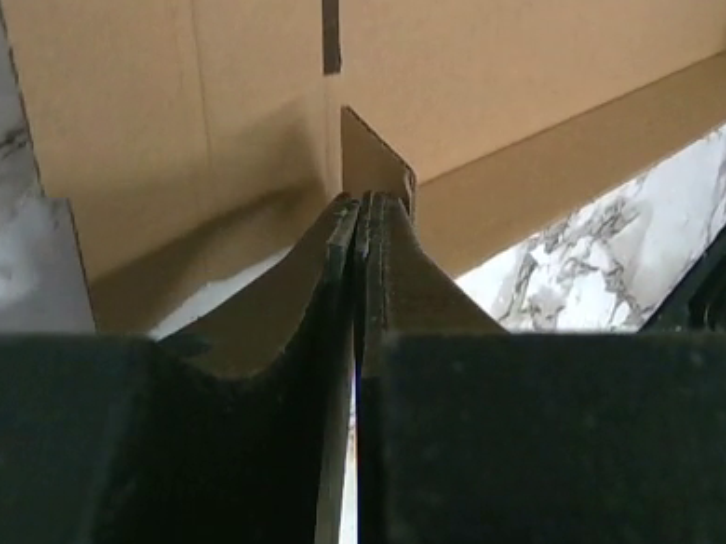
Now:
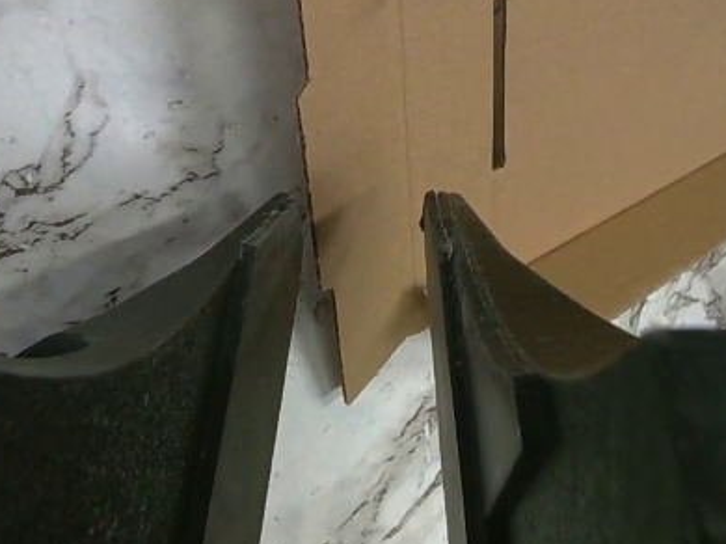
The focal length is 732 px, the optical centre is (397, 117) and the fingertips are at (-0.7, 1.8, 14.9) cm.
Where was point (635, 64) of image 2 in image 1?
out of view
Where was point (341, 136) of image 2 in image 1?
out of view
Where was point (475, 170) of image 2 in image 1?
[300, 71]
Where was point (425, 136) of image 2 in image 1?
[221, 14]
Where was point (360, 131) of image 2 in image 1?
out of view
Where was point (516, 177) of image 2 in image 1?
[358, 89]
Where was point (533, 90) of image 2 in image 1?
out of view
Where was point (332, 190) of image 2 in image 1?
[54, 55]
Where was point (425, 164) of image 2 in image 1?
[223, 52]
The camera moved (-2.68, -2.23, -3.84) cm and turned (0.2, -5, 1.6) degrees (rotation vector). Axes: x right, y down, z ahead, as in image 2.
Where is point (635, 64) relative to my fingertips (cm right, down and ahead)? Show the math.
In image 1: out of view, so can't triangulate
Depth ≈ 22.5 cm
Right of the camera = (x − centre x) × depth ÷ focal length = (635 − 397) × 22.5 ÷ 732 = 7.3 cm
Down from the camera = (y − centre y) × depth ÷ focal length = (64 − 117) × 22.5 ÷ 732 = -1.6 cm
Offset = (right, down, depth) − fingertips = (7.3, -1.6, 22.5) − (-0.7, 1.8, 14.9) = (8.0, -3.4, 7.6) cm
If I closed now, would that point be between the fingertips? no
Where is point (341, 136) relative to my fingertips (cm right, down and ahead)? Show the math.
In image 1: out of view, so can't triangulate
Depth ≈ 15.4 cm
Right of the camera = (x − centre x) × depth ÷ focal length = (341 − 397) × 15.4 ÷ 732 = -1.2 cm
Down from the camera = (y − centre y) × depth ÷ focal length = (136 − 117) × 15.4 ÷ 732 = 0.4 cm
Offset = (right, down, depth) − fingertips = (-1.2, 0.4, 15.4) − (-0.7, 1.8, 14.9) = (-0.5, -1.4, 0.5) cm
If I closed now, would that point be between the fingertips? maybe
